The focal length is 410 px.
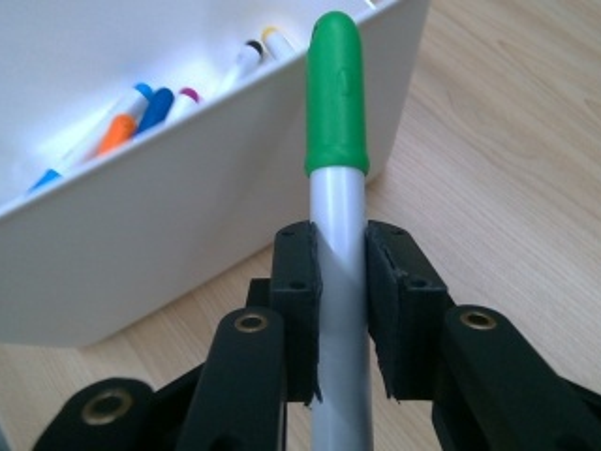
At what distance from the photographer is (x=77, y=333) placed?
20.7 cm

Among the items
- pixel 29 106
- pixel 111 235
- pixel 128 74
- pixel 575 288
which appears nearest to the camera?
pixel 111 235

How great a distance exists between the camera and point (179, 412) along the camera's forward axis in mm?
66

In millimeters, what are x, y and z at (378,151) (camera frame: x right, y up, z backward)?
(43, 41, -226)

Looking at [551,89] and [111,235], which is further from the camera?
[551,89]

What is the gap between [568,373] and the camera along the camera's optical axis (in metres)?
0.217

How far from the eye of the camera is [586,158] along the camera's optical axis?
262mm

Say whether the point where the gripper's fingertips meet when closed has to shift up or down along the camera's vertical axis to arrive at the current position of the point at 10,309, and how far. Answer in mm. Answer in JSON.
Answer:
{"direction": "down", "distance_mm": 23}

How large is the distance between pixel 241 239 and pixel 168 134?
0.103 metres

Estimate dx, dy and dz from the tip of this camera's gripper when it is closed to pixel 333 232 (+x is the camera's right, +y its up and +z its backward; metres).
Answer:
(-0.002, 0.007, 0.017)

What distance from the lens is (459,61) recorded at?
30.1cm

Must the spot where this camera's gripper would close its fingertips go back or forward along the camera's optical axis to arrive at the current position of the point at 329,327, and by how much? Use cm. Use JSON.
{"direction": "back", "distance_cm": 2.1}

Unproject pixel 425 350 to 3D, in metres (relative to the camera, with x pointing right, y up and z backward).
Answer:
(0.023, -0.023, -0.075)

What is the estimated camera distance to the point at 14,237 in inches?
4.76

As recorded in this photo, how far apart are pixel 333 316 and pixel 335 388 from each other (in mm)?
15

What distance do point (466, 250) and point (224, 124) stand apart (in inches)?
6.96

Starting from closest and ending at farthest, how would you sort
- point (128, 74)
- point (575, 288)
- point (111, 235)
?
point (111, 235) < point (575, 288) < point (128, 74)

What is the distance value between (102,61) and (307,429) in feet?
0.889

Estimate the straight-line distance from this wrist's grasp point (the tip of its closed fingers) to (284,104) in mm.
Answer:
59

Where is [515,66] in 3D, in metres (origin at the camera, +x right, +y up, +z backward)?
(0.157, 0.115, -0.294)

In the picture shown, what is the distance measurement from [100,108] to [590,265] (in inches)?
13.42

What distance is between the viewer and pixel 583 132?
10.62 inches

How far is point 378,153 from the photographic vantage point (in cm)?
22.7

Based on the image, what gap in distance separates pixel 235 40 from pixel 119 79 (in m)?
0.091

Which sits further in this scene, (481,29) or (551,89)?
(481,29)

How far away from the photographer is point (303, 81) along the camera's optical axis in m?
0.135
